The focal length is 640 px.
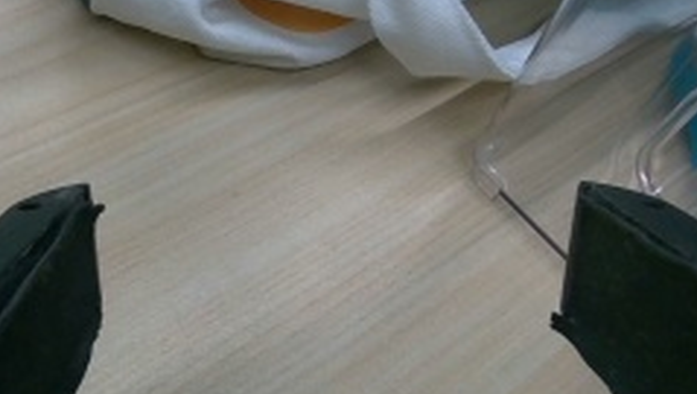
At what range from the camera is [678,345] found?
7.7 centimetres

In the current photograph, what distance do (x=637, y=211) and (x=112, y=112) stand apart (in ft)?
0.43

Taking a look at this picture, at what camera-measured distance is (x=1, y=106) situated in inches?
6.27

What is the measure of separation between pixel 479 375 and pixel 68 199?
0.10 metres

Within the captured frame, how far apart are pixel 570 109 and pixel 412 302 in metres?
0.06

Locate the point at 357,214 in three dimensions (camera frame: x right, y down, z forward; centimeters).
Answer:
(0.2, 0.4, 16.4)

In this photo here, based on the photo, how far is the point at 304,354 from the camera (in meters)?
0.14

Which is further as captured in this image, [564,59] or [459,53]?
[459,53]

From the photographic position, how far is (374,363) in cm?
14.4

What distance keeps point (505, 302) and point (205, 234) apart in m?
0.07

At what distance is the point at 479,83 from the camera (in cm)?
20.1

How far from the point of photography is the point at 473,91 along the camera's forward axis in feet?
0.65

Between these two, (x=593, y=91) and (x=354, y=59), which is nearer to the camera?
(x=593, y=91)

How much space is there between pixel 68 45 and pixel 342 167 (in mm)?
88

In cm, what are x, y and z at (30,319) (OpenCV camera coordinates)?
(-3.7, 1.4, 7.1)

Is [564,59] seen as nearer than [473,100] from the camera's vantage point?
Yes

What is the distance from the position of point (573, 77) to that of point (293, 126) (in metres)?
0.07

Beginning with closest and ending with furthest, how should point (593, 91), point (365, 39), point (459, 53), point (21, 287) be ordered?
point (21, 287) < point (593, 91) < point (459, 53) < point (365, 39)

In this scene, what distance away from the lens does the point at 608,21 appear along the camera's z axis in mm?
129

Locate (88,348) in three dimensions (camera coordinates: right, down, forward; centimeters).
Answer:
(-3.8, 2.2, 9.1)

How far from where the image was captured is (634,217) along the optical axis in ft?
0.28

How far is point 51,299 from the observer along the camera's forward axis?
7.7 centimetres

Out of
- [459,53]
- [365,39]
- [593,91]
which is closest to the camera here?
[593,91]
